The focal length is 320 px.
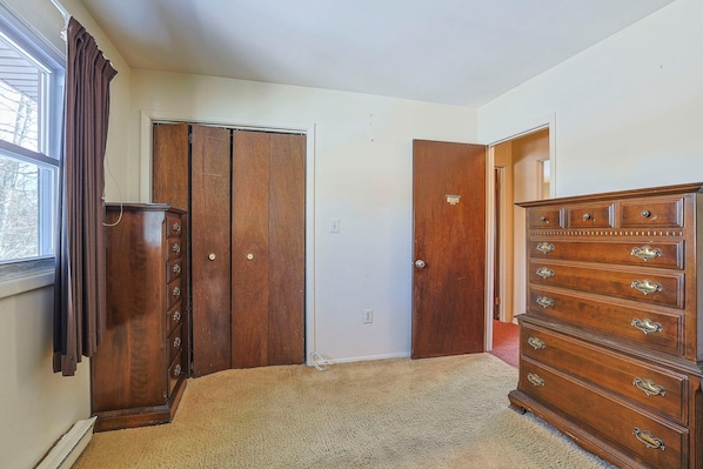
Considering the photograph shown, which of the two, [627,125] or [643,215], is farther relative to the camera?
[627,125]

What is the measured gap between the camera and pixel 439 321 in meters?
2.78

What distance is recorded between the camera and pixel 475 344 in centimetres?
289

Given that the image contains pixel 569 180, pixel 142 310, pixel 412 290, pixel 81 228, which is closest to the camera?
pixel 81 228

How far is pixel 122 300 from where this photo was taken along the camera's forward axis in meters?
1.73

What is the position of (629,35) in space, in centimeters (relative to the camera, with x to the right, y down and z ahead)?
(155, -111, 180)

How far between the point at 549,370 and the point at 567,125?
62.0 inches

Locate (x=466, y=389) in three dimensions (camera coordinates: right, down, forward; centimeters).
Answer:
(80, 108, 225)

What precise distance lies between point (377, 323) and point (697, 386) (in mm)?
1879

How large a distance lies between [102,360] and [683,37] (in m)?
3.44

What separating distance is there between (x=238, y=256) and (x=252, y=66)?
55.5 inches

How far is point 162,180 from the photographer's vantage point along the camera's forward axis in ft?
7.51

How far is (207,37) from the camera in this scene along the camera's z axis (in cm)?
187

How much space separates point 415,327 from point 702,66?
2.27 m

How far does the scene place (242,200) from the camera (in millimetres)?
2449

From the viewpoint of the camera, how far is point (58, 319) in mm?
1340

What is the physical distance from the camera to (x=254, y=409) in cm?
195

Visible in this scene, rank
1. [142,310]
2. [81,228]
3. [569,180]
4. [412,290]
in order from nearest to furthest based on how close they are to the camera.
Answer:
[81,228], [142,310], [569,180], [412,290]

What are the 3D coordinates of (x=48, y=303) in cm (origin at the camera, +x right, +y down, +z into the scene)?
(-136, 31, 137)

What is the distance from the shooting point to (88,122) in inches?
57.2

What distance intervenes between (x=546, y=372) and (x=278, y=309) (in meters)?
1.84

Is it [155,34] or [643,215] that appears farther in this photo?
[155,34]

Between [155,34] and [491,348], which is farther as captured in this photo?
[491,348]
